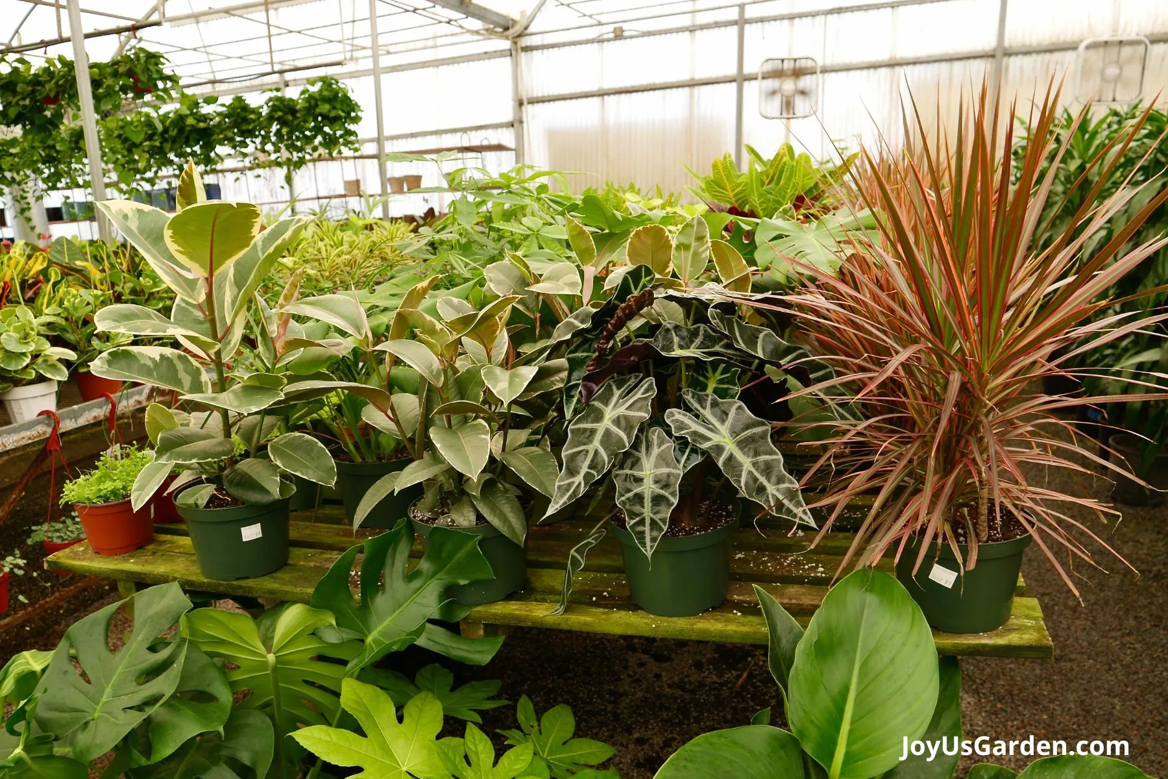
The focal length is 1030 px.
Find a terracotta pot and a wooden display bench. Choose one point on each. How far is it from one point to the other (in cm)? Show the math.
Terracotta pot: pixel (115, 527), depth ≈ 154.3 cm
Wooden display bench: pixel (543, 581), depth ≈ 140.9 cm
Offset across the image ≈ 65.2 cm
Depth offset = 154.3 − 140.9 = 13.4 cm
Distance = √(offset across the image² + depth offset²) = √(65.2² + 13.4²) = 66.6 cm
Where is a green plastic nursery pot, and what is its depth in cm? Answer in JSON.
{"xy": [967, 590], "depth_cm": 121.2}
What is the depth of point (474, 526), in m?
1.310
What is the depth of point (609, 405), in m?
1.229
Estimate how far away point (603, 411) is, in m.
1.224
